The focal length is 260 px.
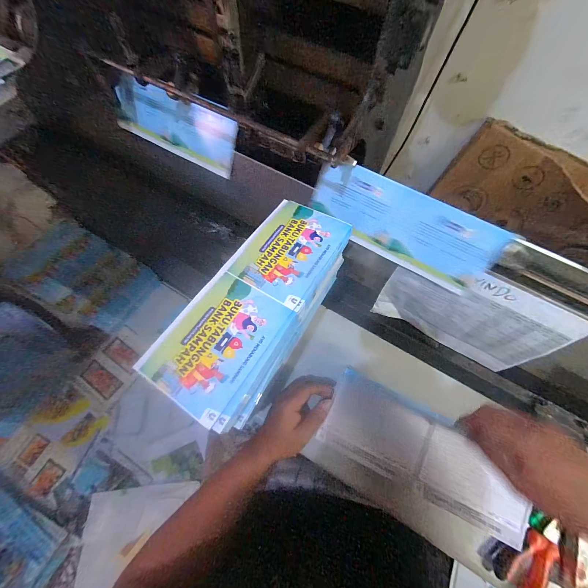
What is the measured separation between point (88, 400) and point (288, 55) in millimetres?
1364

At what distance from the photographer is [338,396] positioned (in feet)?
1.40

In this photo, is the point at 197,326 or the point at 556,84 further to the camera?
the point at 556,84

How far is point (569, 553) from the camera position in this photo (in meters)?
0.36

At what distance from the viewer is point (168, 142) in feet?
1.75

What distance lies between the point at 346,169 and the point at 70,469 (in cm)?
139.5

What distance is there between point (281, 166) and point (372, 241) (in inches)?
8.92

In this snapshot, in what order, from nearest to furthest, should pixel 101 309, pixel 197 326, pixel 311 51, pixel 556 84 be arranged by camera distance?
pixel 197 326 → pixel 311 51 → pixel 556 84 → pixel 101 309

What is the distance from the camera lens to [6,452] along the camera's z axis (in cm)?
95.3

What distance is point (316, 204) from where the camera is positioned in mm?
475

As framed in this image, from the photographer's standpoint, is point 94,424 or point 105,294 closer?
point 94,424

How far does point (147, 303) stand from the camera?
4.234ft

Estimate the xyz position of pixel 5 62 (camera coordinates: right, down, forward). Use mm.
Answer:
(-450, -360, 402)

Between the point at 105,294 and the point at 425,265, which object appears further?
the point at 105,294

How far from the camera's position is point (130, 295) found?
1.22 meters

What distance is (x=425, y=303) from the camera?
511mm

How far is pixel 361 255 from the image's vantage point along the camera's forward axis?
59.0 cm

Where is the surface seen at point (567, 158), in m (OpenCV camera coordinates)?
(0.697, -0.344, 0.657)

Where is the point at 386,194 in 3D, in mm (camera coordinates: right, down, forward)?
(151, -162, 422)

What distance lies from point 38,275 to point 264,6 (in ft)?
3.81

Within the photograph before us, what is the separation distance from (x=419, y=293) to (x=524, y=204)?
58.4cm

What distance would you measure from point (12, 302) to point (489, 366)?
147.5 centimetres

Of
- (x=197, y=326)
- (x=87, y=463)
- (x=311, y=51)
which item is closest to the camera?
(x=197, y=326)
